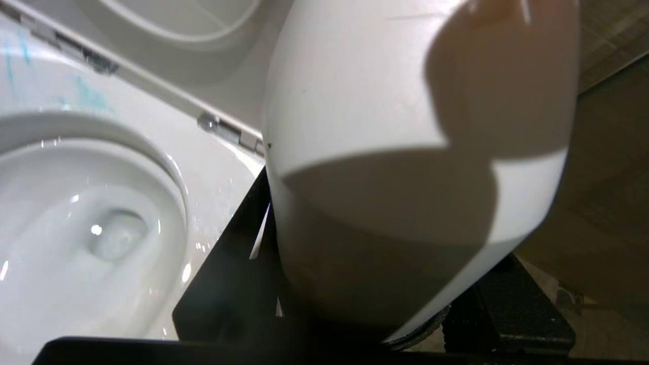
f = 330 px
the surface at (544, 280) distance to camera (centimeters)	90
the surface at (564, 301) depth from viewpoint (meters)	0.92
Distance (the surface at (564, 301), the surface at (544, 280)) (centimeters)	9
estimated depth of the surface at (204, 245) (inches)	13
